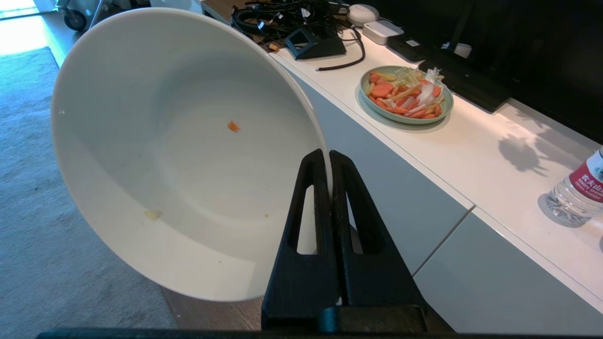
**Question:** For this image, determine the depth of the dish located at (178, 150). Round it.
**Answer:** 18 cm, roughly.

**Question:** How far into the scene is the point at (582, 248), counting from the camera? Round it.
**Answer:** Maybe 45 cm.

**Question:** For the log: distance between the point at (215, 62) and the dish located at (178, 150)? Round it.
**Answer:** My estimate is 6 cm.

**Question:** Estimate depth: the point at (439, 21). Round it.
**Answer:** Close to 80 cm.

**Question:** What is the depth value of the point at (567, 126)? Round it.
**Answer:** I'd estimate 65 cm.

**Question:** What distance separates the point at (507, 197) from the point at (567, 126)? Round it.
**Answer:** The distance is about 31 cm.

